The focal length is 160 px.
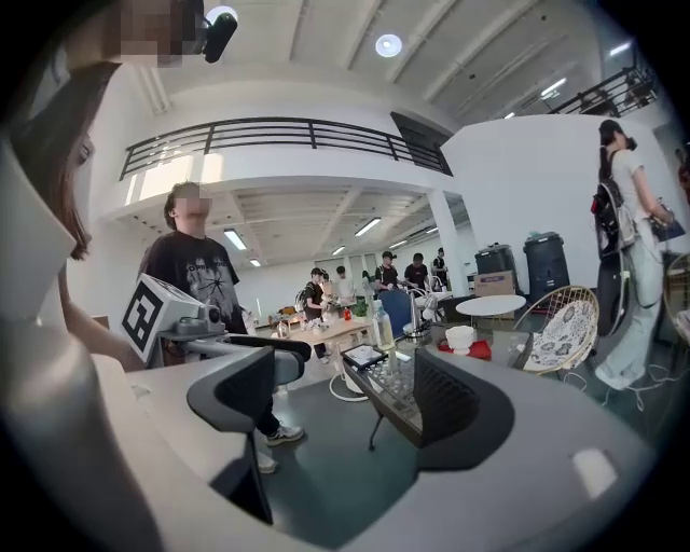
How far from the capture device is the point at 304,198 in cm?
274.3

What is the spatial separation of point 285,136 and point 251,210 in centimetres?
140.5

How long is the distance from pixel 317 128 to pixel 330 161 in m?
0.85

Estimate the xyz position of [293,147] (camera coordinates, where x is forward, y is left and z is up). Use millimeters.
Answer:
(1972, 720, 1808)

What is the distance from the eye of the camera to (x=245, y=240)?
3845mm

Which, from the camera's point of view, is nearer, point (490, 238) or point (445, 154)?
point (490, 238)

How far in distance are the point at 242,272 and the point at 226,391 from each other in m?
6.28

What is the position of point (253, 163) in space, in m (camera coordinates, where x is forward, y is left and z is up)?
(1.595, 1.071, 1.299)

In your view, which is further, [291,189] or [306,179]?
[291,189]

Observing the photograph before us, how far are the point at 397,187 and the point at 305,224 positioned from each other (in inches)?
90.82

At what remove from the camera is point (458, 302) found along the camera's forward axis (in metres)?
1.30

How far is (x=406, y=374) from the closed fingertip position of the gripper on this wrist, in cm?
56.8

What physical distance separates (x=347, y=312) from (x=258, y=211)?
241.9 centimetres

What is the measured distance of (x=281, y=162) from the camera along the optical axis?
1.71m

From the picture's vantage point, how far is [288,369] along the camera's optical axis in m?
0.11

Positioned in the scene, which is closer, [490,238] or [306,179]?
[306,179]

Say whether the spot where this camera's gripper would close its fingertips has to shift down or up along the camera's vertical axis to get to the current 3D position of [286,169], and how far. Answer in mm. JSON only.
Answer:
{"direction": "up", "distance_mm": 1285}

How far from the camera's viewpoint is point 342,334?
1.94 m

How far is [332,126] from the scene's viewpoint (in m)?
2.20

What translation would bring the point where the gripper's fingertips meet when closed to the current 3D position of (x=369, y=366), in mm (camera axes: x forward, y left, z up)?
(527, -116, -347)

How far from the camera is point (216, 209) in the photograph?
2.28m

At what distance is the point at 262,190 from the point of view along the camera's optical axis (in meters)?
2.21

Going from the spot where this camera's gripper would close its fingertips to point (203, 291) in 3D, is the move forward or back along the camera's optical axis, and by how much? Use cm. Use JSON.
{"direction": "forward", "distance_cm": 39.6}

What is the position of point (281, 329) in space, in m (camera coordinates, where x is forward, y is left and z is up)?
(1.960, 0.792, -0.738)

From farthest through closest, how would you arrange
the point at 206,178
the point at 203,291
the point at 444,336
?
1. the point at 206,178
2. the point at 444,336
3. the point at 203,291

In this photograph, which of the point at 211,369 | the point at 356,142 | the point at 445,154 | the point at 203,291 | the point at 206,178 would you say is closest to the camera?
the point at 211,369

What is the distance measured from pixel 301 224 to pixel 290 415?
363.5 centimetres
